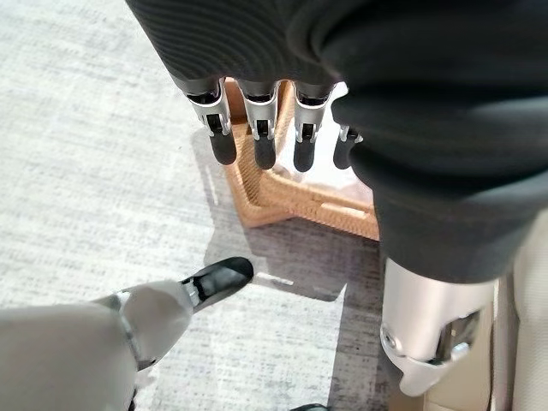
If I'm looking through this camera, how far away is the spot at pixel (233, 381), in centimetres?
50.4 centimetres.
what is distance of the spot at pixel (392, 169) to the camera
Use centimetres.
6.5 centimetres.
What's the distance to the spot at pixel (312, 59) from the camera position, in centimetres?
6.8 centimetres.
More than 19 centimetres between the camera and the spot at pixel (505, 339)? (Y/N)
Y.
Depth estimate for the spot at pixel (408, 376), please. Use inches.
3.6 inches.
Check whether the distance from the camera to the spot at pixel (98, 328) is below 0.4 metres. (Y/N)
Y.
